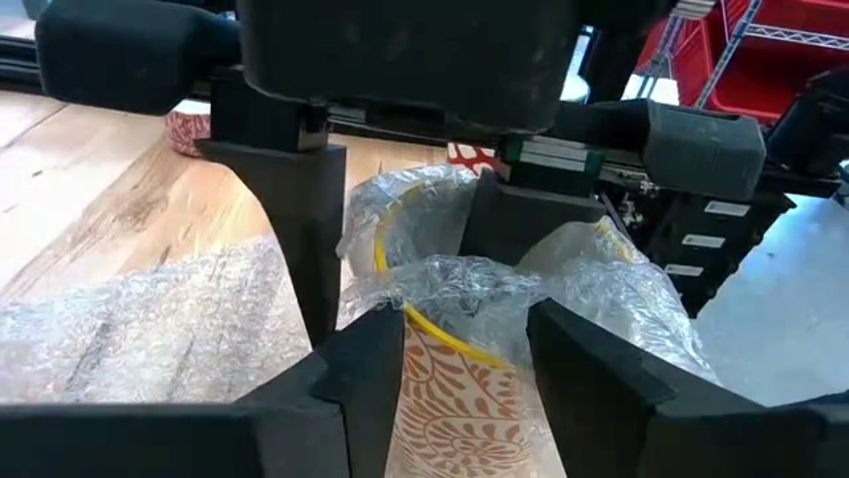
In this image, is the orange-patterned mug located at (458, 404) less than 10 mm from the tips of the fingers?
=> No.
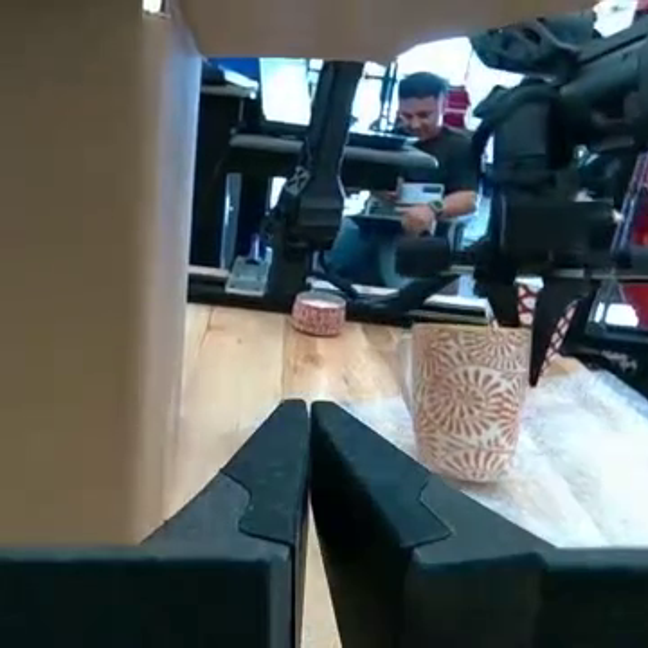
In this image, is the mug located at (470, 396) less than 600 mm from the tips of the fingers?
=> Yes.
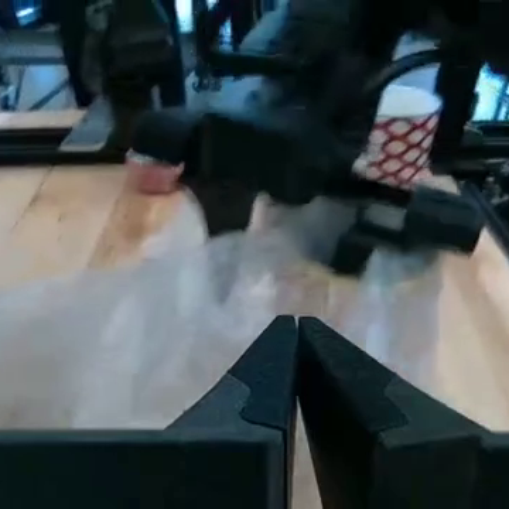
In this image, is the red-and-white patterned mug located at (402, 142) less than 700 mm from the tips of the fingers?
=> Yes.
